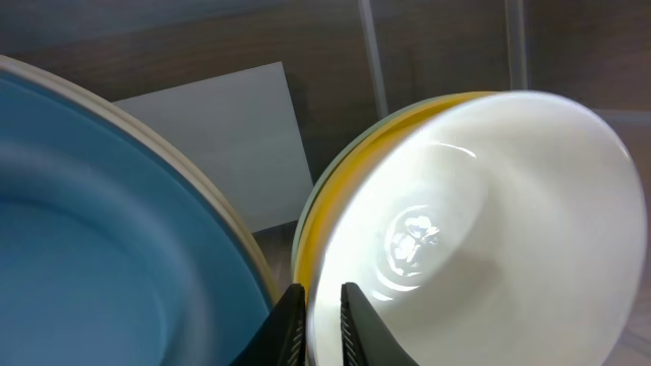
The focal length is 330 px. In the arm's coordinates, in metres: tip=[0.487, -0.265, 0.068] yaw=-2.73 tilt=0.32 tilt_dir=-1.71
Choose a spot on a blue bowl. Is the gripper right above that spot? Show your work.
Blue bowl: pixel (132, 288)
Going straight down, the gripper lands at: (301, 228)
Gap right in the picture ≈ -0.070 m
Gap up in the picture ≈ -0.015 m
Picture right, in the arm's axes = (cos(yaw), sin(yaw)) = (cos(-2.73), sin(-2.73)) = (-0.916, -0.400)
Picture up, in the arm's axes = (-sin(yaw), cos(yaw)) = (0.400, -0.916)
Move = gap right × picture right + gap up × picture up = -0.070 × (-0.916, -0.400) + (-0.015) × (0.400, -0.916) = (0.058, 0.042) m
New position = tip + move = (0.487, -0.265) + (0.058, 0.042) = (0.545, -0.223) m
Distance to move = √(0.058² + 0.042²) = 0.072 m
Lined up (within 0.02 m)? 0.072 ≥ 0.02, so no
